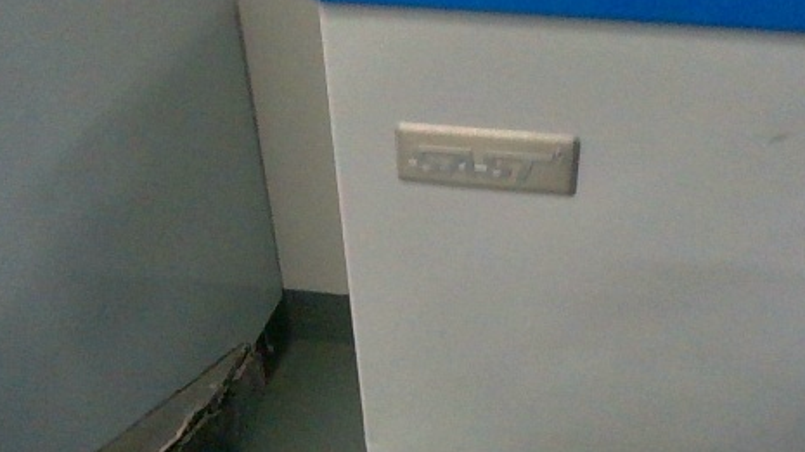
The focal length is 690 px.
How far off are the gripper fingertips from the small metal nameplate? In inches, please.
I'd put it at 7.2 inches.

